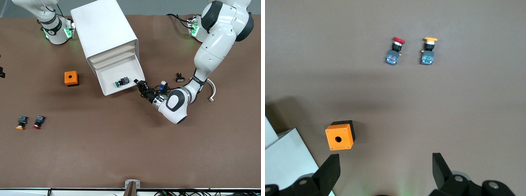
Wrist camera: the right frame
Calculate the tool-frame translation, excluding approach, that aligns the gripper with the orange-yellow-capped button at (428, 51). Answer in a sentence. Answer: The move is 0.111 m right and 0.165 m up.
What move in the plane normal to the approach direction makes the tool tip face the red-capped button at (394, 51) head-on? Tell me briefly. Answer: Approximately 0.009 m right and 0.165 m up.
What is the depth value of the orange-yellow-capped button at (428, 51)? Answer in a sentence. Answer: The depth is 0.474 m.
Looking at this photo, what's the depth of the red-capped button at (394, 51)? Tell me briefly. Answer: Depth: 0.475 m.
